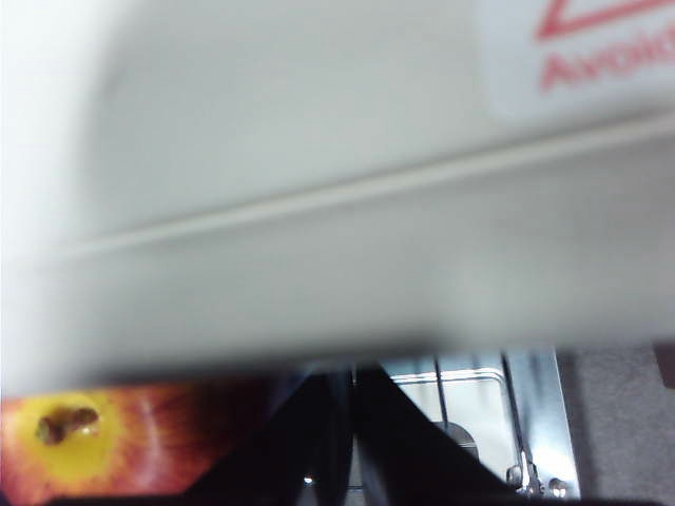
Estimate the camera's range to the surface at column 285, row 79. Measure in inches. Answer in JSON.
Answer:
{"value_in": 5.6}
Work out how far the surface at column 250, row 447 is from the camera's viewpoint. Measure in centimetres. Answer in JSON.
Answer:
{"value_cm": 7.8}
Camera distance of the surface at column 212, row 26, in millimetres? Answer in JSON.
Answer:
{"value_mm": 148}
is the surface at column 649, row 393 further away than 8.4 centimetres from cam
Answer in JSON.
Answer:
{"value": true}
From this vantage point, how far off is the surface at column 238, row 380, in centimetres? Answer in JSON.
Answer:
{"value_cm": 9.8}
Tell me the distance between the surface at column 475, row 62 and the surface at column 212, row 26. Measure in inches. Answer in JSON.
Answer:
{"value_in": 3.2}
